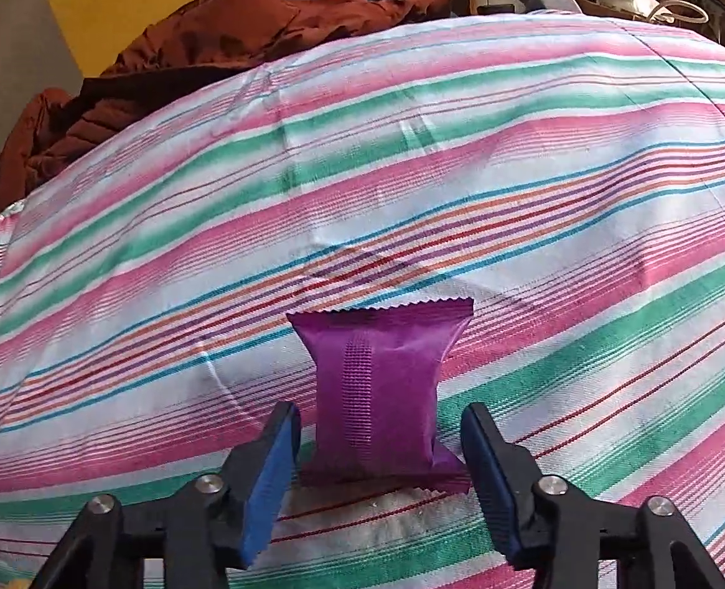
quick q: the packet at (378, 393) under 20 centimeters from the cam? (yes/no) yes
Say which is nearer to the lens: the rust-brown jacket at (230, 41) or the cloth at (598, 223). the cloth
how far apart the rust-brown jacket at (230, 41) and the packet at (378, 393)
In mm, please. ~396 millimeters
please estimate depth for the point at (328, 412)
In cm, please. ~10.1 centimeters
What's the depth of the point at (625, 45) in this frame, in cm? ~21.9 centimeters
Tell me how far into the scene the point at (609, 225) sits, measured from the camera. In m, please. ~0.144 meters
